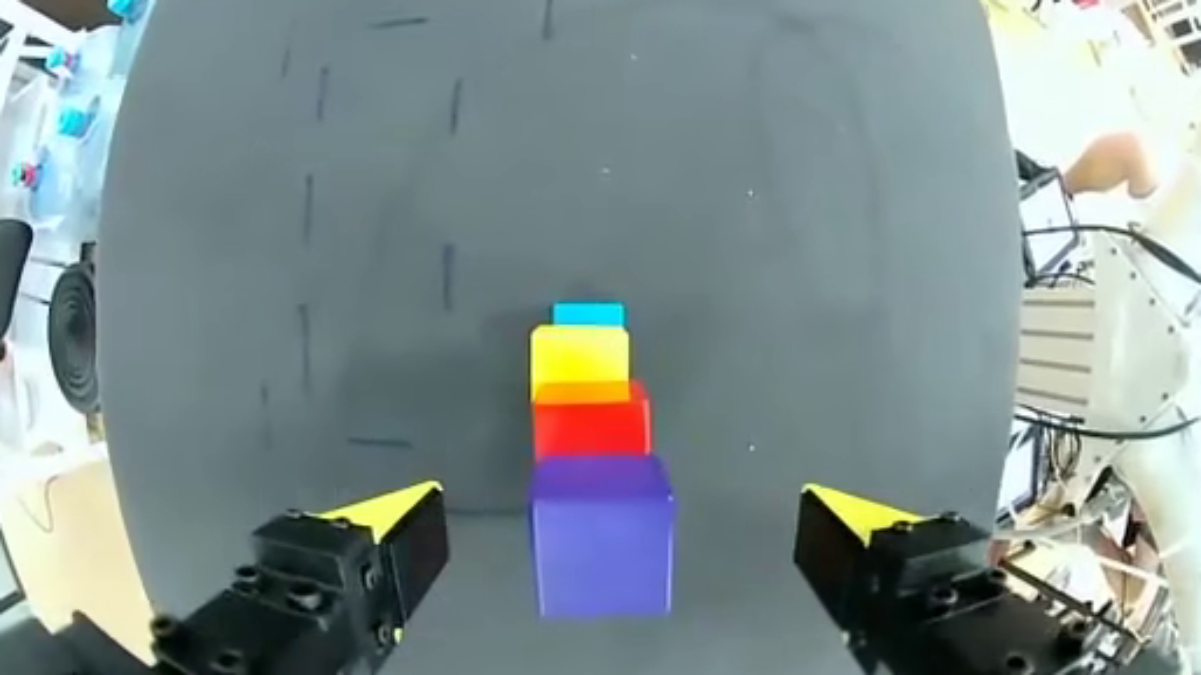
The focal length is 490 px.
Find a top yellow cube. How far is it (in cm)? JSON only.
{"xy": [566, 353], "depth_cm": 15.2}
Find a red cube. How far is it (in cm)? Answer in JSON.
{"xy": [566, 428], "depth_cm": 12.4}
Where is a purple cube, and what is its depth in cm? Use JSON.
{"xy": [604, 510], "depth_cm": 8.8}
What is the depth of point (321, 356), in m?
0.227
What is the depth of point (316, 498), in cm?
22.7
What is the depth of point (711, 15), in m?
0.246
